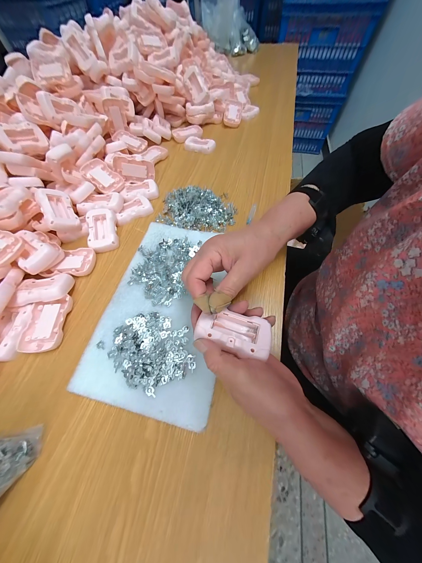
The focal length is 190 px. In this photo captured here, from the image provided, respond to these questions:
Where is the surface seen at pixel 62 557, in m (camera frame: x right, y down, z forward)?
(-0.143, 0.266, 0.179)

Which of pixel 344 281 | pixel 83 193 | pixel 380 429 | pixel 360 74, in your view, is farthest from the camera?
pixel 360 74

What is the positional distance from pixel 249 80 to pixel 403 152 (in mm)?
844

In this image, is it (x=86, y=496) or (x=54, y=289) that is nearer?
(x=86, y=496)

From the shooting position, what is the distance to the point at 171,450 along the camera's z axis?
21.5cm

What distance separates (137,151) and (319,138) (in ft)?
6.641

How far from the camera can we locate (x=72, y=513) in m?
0.192

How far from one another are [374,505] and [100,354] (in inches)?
12.78

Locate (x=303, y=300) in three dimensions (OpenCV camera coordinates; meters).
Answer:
(0.188, 0.039, 0.377)

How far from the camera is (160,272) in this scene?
0.322 m

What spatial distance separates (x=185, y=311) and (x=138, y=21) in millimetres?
844

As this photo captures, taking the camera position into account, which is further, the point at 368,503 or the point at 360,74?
the point at 360,74

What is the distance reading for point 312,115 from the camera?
5.226 ft

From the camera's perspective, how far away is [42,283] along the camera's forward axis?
31.1cm

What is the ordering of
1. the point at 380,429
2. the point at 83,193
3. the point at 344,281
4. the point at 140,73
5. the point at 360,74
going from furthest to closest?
the point at 360,74 → the point at 140,73 → the point at 83,193 → the point at 344,281 → the point at 380,429

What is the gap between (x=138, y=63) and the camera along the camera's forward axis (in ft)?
1.696

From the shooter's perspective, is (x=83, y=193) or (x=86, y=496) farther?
(x=83, y=193)

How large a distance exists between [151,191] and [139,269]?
21.5 cm

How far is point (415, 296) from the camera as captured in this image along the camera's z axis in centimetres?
18.7

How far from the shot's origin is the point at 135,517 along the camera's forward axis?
19.1 cm

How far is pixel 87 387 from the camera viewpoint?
9.47 inches

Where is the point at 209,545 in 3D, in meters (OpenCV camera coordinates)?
(-0.002, 0.260, 0.183)

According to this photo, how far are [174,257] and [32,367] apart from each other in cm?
26.0
